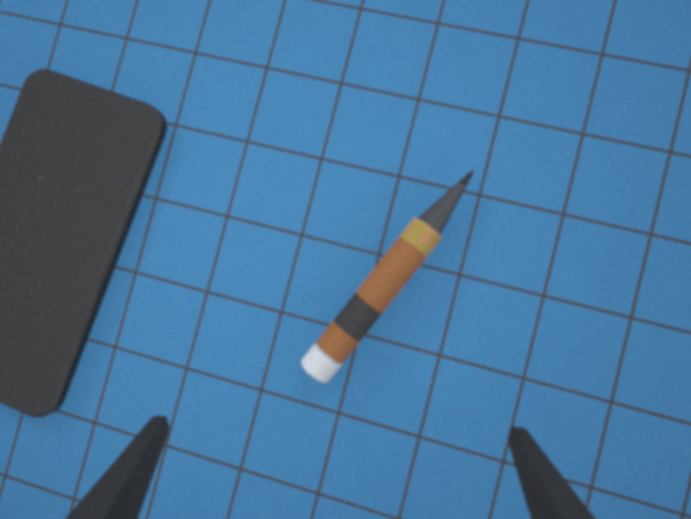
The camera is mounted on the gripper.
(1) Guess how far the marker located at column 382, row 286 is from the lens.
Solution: Around 180 mm.
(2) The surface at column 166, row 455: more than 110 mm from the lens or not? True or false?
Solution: true
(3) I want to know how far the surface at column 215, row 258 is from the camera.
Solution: About 201 mm.
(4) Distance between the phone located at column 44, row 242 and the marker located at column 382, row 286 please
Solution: Straight line: 163 mm.
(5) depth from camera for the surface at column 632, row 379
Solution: It's about 185 mm away.
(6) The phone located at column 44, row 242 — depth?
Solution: It's about 199 mm away.
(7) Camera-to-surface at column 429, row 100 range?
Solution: About 198 mm from the camera.
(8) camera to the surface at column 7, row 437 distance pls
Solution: Depth: 203 mm.
